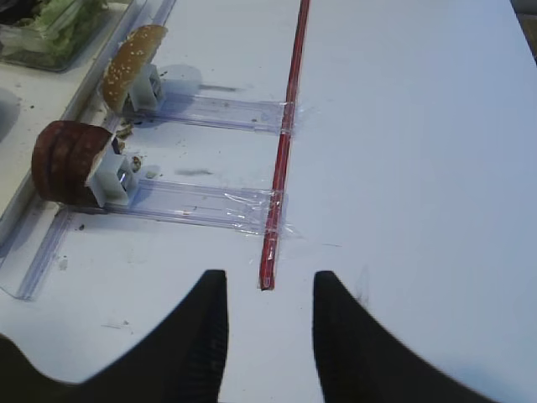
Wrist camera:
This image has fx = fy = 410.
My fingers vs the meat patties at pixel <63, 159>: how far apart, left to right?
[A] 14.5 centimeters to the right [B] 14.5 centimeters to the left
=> [B]
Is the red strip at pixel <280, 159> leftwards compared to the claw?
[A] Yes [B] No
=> [B]
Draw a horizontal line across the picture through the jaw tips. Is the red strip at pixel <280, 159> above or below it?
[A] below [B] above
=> [B]
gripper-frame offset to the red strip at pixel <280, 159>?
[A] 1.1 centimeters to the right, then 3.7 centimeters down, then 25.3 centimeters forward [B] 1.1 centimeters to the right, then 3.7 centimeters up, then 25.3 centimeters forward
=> [A]
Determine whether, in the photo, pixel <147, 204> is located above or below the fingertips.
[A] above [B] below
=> [A]
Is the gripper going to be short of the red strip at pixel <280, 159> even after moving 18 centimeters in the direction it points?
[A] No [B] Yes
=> [B]
